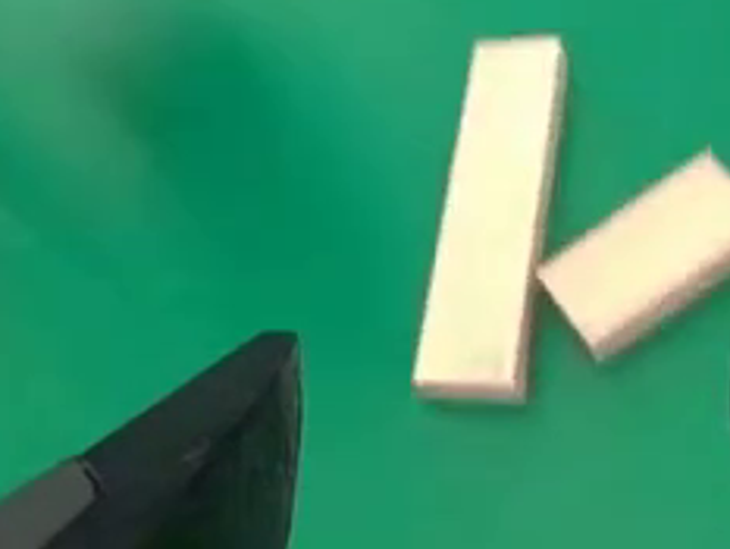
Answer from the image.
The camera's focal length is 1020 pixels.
Am I right that the surface at 603,108 is closer to the camera than the surface at 286,70, or not?
1: No
2: Yes
2
What distance is the surface at 42,497 from the camera at?
1: 70mm
2: 47mm
1
I'd like to know the distance between the surface at 155,465 and the surface at 646,236.
1: 398mm
2: 705mm
3: 1248mm
4: 225mm
4
depth of the surface at 274,158
1: 365mm
2: 789mm
1
Distance between the surface at 274,158 and the surface at 603,108 please
1: 119mm
2: 59mm
1
